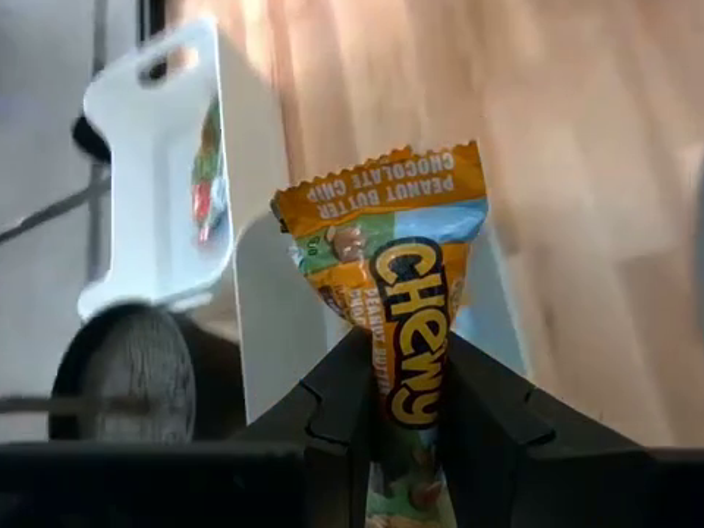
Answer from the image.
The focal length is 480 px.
Check whether the spot at (170, 273) lies at a greater depth than the orange-yellow granola bar at (392, 257). Reply YES or NO. -> YES
how far the orange-yellow granola bar at (392, 257) from the spot at (16, 163)
(in cm) Tell me briefly. -> Estimated: 269.7 cm.
For this image, determine the depth of the spot at (361, 449). (in cm) Tell me briefly. -> Somewhere near 6.9 cm.
Figure out whether the spot at (552, 37) or the spot at (204, 242) is nearer the camera. Tell me briefly. -> The spot at (552, 37) sits closer.
Which of these is closer to the viewer: the spot at (207, 245) or the spot at (16, 163)? Tell me briefly. -> The spot at (207, 245), it seems.
Give the depth of the spot at (650, 85) relative to the camera. (in cm) Tell me briefly. -> Depth: 26.9 cm.
